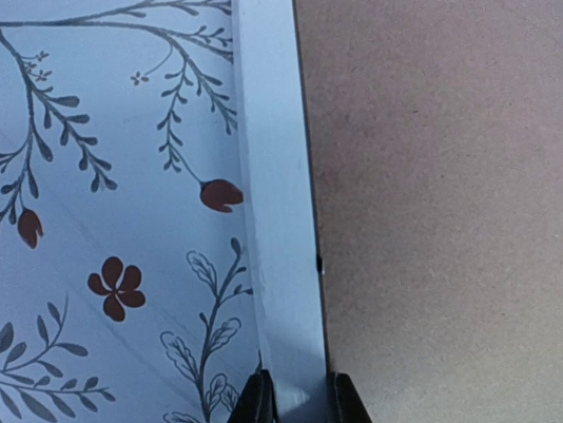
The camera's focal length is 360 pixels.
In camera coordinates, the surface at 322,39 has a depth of 10.2 cm.
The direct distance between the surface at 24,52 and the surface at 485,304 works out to 17.8 cm.
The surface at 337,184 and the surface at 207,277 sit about 4.6 cm from each other.
